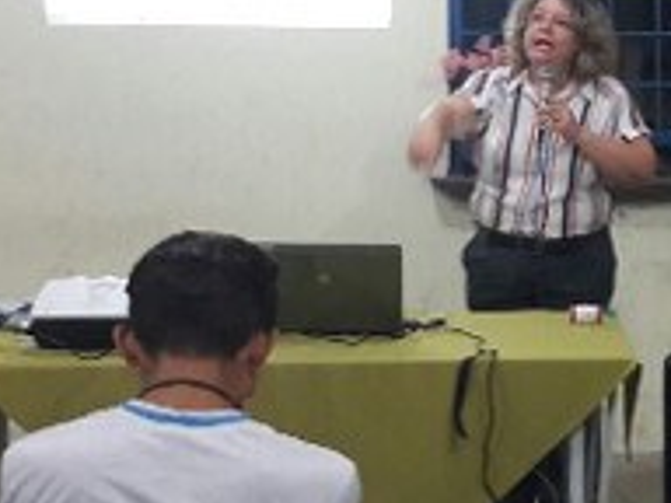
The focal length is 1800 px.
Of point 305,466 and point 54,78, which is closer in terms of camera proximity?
point 305,466

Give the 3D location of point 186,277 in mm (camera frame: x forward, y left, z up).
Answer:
(2677, 211, -38)

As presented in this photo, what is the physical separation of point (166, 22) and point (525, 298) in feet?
5.51

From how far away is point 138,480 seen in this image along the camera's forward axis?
2314 mm

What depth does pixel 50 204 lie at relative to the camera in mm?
5921

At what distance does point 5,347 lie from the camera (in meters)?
3.98

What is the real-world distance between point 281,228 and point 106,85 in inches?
27.7

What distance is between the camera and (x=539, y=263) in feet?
15.5

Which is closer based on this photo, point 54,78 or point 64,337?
point 64,337

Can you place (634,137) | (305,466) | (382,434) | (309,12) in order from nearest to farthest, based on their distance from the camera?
(305,466) → (382,434) → (634,137) → (309,12)

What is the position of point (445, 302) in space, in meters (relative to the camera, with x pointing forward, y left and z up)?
(5.80, -0.35, -0.16)

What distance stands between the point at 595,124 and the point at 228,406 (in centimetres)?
235

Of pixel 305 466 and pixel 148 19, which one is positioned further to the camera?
pixel 148 19

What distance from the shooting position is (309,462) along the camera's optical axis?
238 cm

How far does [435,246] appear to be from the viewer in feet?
19.0

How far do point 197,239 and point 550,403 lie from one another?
1.11 m

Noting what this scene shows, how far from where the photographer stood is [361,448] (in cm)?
370

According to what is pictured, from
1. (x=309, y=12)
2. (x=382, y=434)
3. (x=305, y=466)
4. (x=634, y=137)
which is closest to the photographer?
(x=305, y=466)

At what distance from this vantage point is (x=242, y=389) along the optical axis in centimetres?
266

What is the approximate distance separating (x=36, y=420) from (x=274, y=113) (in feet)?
7.31

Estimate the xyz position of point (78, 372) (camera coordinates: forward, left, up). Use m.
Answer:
(3.75, 0.51, -0.24)

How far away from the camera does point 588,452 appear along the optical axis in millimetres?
3845

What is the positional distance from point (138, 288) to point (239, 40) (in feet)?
10.3
